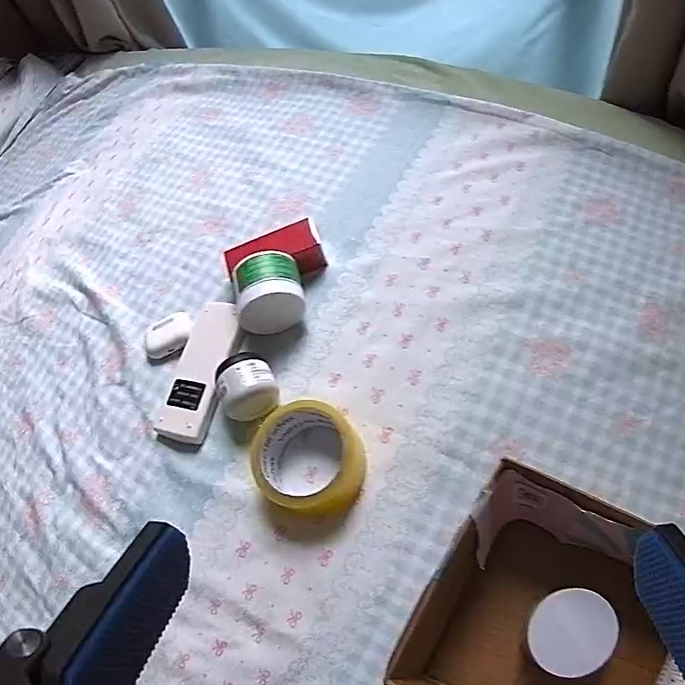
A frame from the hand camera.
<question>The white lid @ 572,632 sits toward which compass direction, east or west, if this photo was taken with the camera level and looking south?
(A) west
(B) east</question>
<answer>A</answer>
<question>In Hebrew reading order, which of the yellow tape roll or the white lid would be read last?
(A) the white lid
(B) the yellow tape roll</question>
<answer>B</answer>
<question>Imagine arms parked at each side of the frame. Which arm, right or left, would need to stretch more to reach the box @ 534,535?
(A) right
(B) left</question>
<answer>B</answer>
